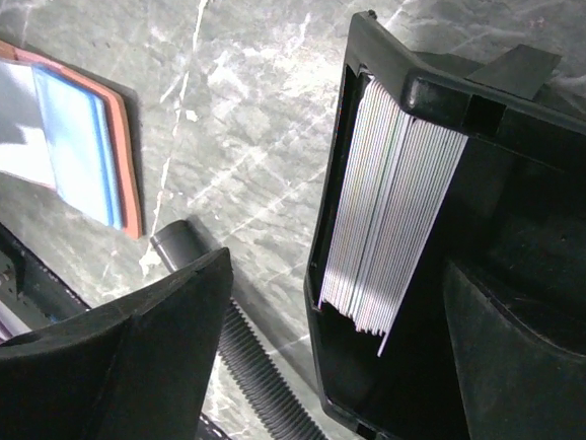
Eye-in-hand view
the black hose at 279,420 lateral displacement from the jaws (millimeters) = left: 36
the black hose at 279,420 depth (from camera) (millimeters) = 254
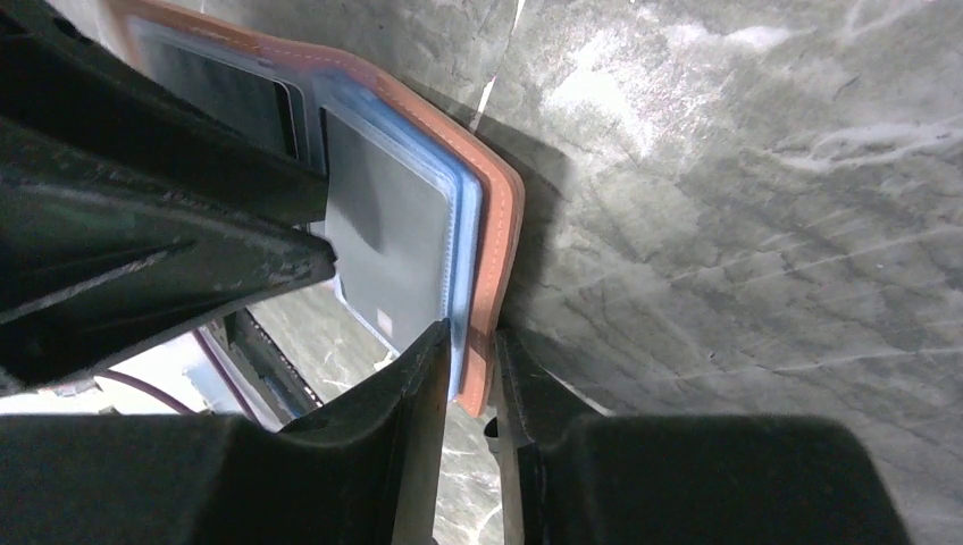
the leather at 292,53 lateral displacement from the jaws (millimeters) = left: 50
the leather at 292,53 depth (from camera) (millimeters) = 137
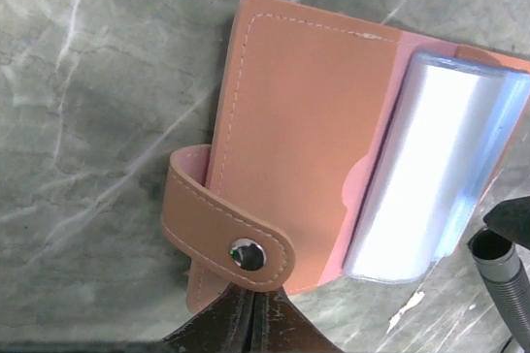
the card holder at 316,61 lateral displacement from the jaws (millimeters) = right: 17
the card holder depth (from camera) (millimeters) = 121
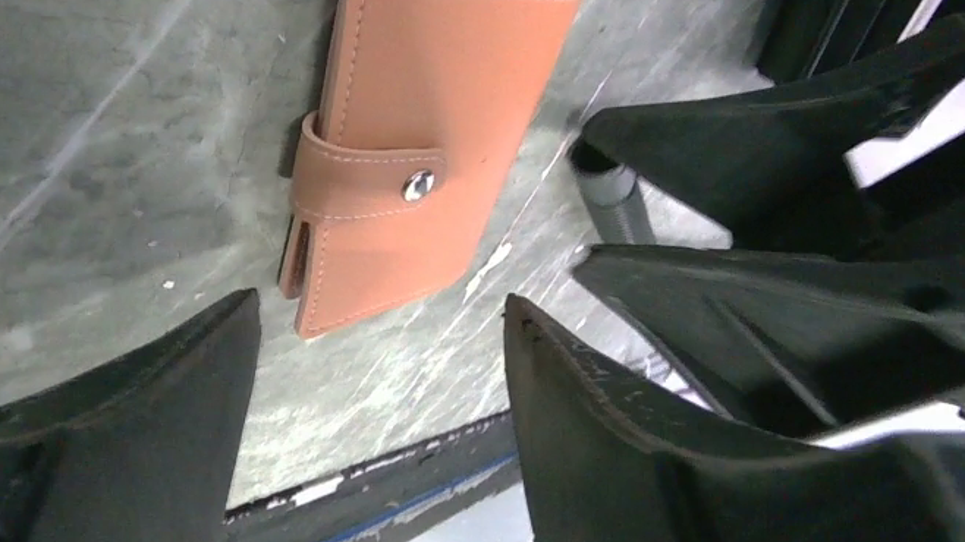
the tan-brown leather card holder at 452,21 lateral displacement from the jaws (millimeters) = right: 16
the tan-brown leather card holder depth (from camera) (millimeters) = 145
